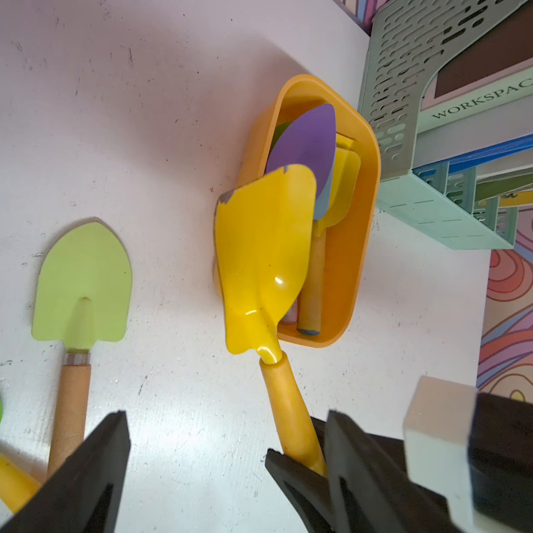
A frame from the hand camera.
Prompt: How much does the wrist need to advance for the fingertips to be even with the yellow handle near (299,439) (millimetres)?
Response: About 55 mm.

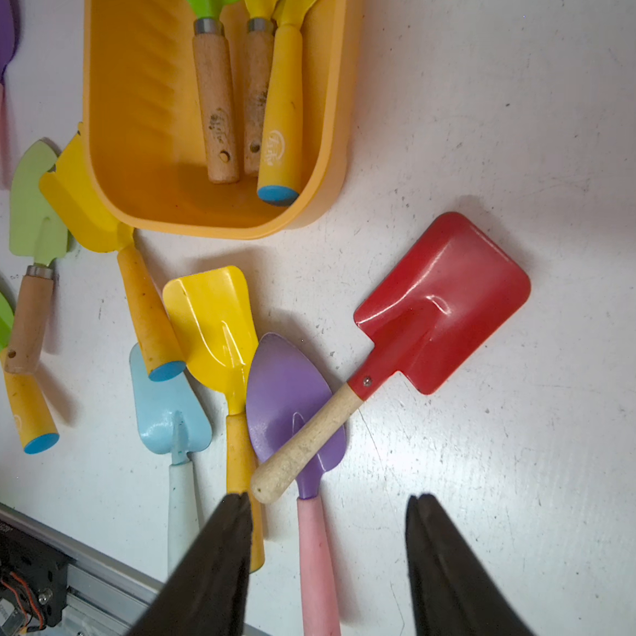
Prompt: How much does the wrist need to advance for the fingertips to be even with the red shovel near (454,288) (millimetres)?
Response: About 138 mm.

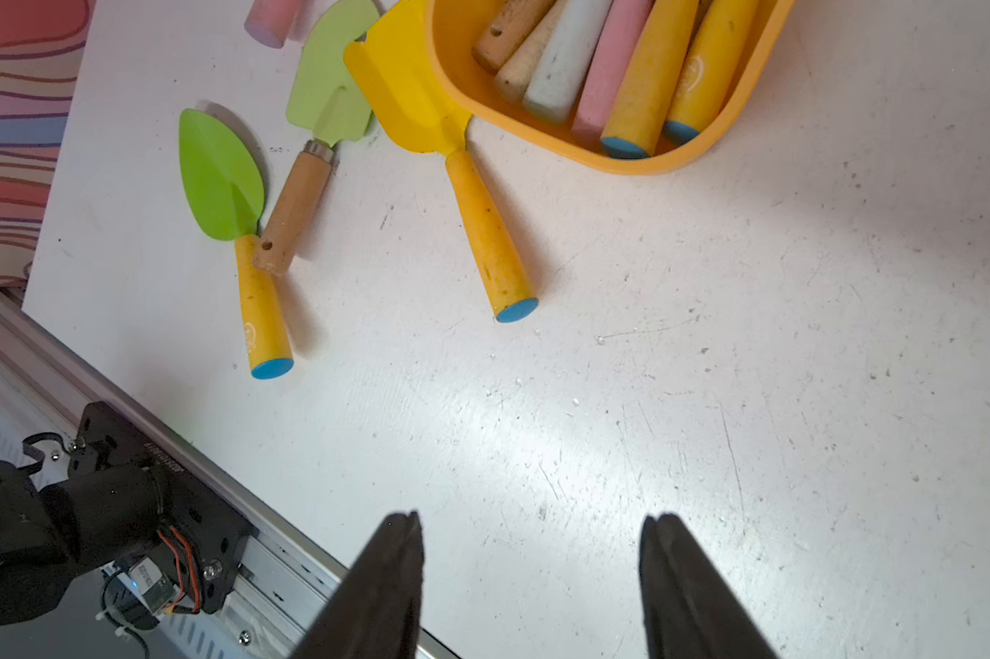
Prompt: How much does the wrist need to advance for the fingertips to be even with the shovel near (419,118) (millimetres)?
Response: About 271 mm.

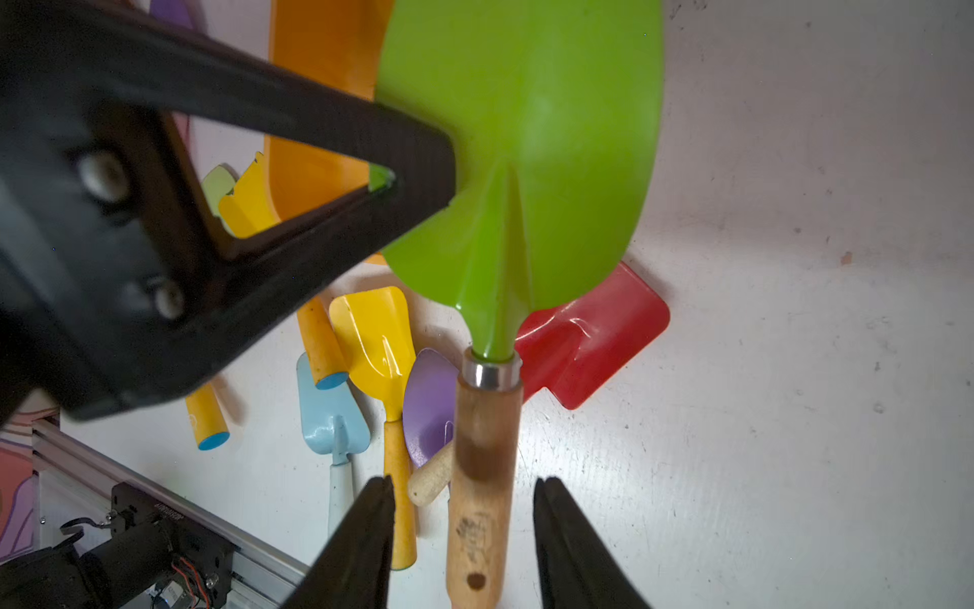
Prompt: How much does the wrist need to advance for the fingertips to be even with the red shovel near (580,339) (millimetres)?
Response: About 132 mm.

